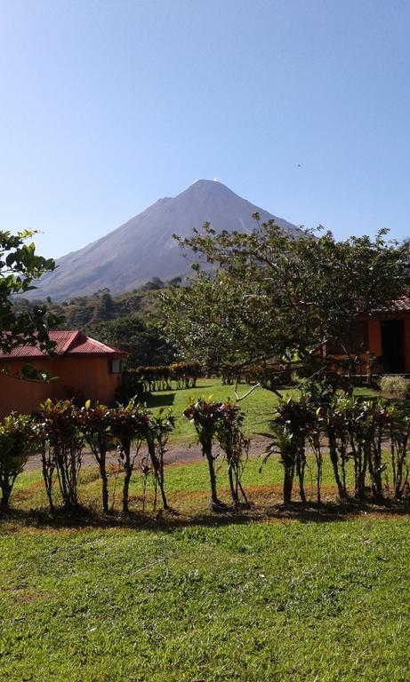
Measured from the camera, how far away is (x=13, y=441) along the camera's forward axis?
705 centimetres

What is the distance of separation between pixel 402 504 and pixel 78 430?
381 cm

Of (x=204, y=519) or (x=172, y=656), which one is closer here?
(x=172, y=656)

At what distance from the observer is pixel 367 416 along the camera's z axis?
6.41 metres

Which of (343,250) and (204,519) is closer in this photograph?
(204,519)

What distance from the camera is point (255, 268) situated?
45.6ft

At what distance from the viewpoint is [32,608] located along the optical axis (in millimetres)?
3801

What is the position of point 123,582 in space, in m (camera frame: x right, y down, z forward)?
(-0.60, 1.79, 4.17)

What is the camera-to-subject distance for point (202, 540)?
527 centimetres

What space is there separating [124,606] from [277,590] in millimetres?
1046

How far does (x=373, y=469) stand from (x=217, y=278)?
8.55m

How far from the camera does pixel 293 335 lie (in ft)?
42.4

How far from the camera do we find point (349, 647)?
3072 millimetres

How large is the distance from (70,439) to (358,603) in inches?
158

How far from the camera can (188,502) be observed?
23.2 feet

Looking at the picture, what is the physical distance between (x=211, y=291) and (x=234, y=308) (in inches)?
30.9

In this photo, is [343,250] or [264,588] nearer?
[264,588]

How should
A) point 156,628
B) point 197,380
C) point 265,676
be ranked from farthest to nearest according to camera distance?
1. point 197,380
2. point 156,628
3. point 265,676

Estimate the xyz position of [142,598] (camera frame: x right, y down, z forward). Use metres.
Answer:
(-0.42, 1.75, 3.86)

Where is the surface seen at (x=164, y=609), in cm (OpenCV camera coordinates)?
(-26, 174, 367)

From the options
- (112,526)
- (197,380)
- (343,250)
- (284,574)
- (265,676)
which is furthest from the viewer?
(197,380)

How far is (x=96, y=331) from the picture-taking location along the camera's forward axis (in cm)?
4078

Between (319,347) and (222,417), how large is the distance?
24.6 ft
